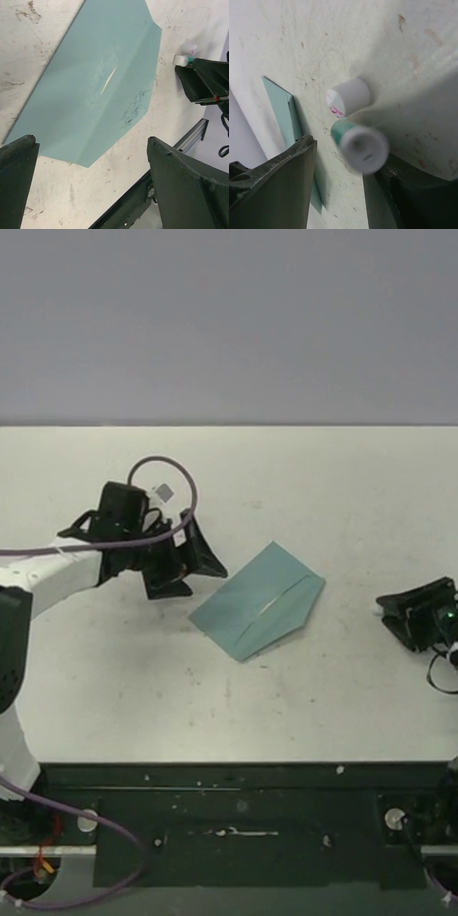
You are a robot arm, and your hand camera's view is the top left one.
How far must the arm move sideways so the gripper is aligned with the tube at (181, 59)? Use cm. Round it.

My estimate is 15 cm right.

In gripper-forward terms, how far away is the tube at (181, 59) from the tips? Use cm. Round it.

24 cm more.

